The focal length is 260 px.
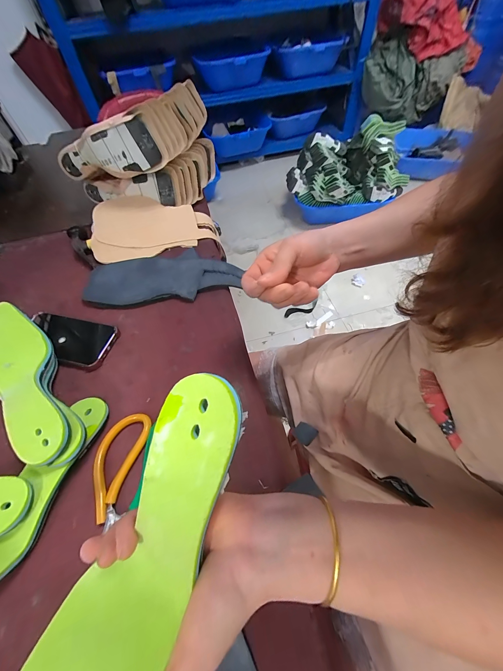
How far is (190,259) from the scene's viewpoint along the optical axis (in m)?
0.474

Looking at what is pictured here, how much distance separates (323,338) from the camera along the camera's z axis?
18.00 inches

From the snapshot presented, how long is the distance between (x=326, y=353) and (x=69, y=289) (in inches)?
18.55

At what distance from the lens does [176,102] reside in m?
0.492

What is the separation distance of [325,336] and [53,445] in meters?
0.418

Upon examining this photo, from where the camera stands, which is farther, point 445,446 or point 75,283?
point 75,283

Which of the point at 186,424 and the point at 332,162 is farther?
the point at 332,162

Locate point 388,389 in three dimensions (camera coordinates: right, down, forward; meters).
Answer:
(0.176, 0.069, 0.328)

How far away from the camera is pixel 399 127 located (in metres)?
1.319

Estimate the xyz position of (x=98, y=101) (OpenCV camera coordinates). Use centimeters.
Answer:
(-92.1, -140.8, 153.9)

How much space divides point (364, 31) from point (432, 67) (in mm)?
601

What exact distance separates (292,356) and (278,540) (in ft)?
1.048

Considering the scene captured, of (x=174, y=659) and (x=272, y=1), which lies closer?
(x=174, y=659)

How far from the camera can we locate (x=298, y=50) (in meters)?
1.711

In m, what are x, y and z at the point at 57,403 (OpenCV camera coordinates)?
(-0.227, 0.080, 0.299)

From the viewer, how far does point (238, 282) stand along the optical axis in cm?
45.8

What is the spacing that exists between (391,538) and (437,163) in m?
2.362

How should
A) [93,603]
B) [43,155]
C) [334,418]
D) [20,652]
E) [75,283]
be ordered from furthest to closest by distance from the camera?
[43,155] → [75,283] → [334,418] → [20,652] → [93,603]

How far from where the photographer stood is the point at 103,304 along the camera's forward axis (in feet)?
1.414

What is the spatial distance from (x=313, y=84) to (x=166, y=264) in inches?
86.41

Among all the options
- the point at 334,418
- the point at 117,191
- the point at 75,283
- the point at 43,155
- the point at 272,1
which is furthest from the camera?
the point at 272,1

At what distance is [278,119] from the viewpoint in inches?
74.68

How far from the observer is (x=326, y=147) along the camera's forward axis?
1.418m
